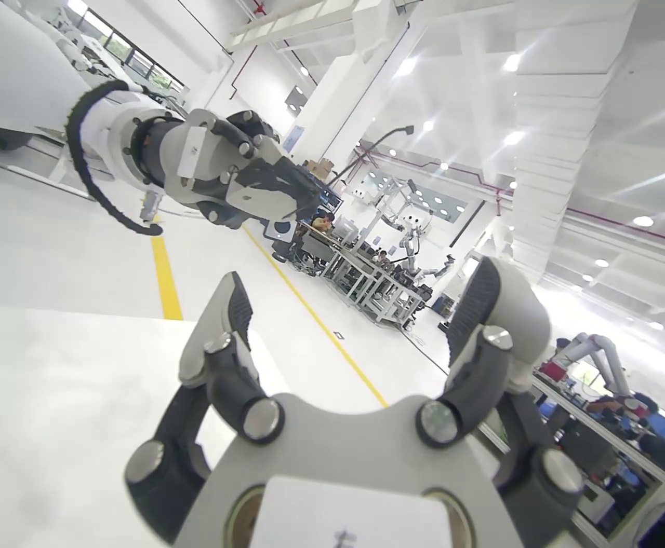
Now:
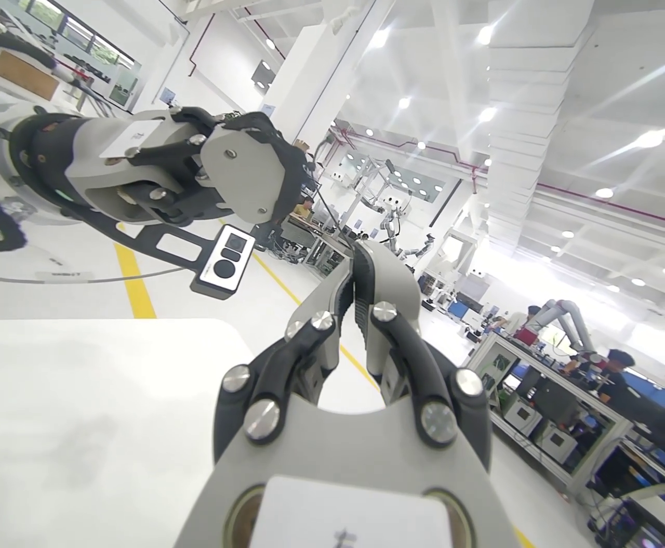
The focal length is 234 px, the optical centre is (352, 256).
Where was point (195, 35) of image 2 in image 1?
[238, 63]
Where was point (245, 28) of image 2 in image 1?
[283, 57]
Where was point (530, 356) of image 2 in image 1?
[558, 394]
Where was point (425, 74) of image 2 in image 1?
[450, 99]
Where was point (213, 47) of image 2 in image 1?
[253, 74]
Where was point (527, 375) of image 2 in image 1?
[554, 415]
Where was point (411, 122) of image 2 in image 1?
[434, 144]
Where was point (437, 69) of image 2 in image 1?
[463, 95]
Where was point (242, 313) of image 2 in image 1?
[260, 321]
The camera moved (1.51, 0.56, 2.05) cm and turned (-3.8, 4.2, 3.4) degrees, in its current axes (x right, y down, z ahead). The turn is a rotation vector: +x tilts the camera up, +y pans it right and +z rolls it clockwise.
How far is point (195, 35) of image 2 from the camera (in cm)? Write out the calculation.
Same point in image 1: (238, 63)
Lens distortion: small
Without the rotation = (238, 63) rotated by (3.8, -4.2, -3.4) degrees = (195, 35)
Shift in x = 195 − 195 = 0 px, too small to triangulate
Depth by eye ≈ 627.7 cm
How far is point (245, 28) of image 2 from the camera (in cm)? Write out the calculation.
Same point in image 1: (283, 57)
Lens distortion: small
Without the rotation = (283, 57) rotated by (3.8, -4.2, -3.4) degrees = (245, 28)
Shift in x = 245 − 245 = 0 px, too small to triangulate
Depth by eye ≈ 660.5 cm
